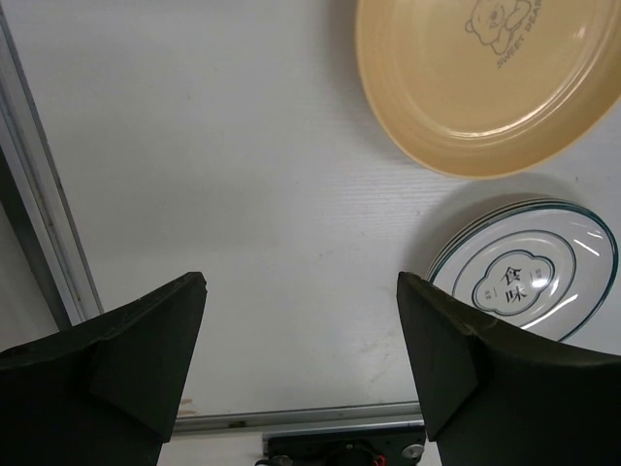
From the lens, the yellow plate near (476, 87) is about 26.5 centimeters away.
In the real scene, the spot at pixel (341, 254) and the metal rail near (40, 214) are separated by 25.1 centimeters, point to point.
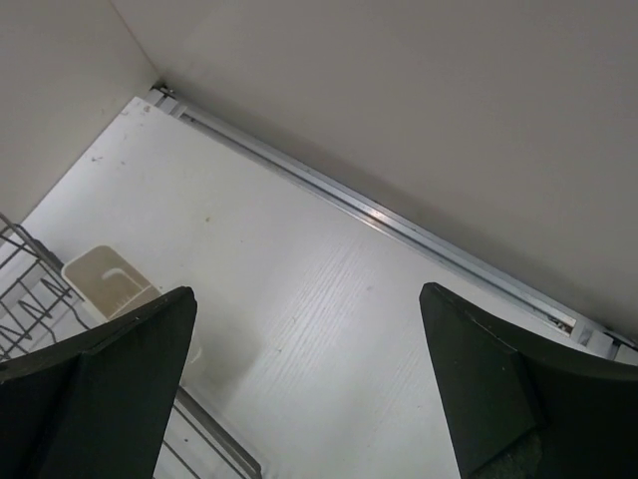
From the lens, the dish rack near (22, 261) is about 49.7 centimeters away.
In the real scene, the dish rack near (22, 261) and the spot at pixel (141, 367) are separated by 51.4 centimeters, point to point.
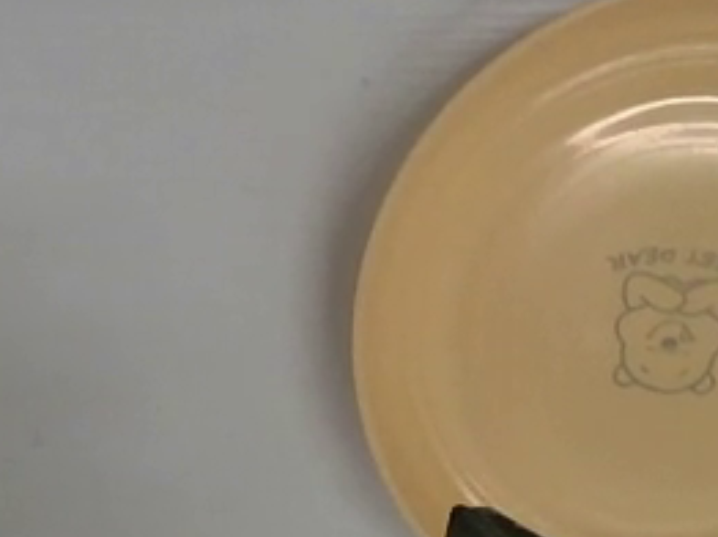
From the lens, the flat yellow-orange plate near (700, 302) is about 33.9 centimeters away.
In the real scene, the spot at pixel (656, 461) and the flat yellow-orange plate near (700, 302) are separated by 5.0 centimeters, point to point.
